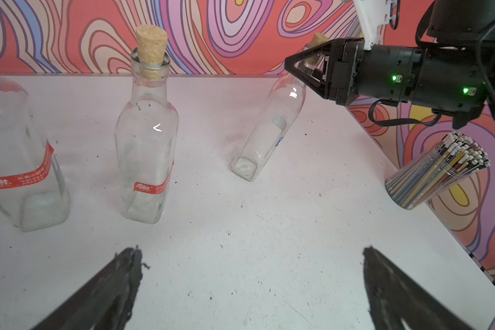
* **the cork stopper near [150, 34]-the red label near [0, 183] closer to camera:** The cork stopper
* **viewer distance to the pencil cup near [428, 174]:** 19.4 in
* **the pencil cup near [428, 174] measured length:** 5.8 in
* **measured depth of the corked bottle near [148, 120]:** 8.2 in
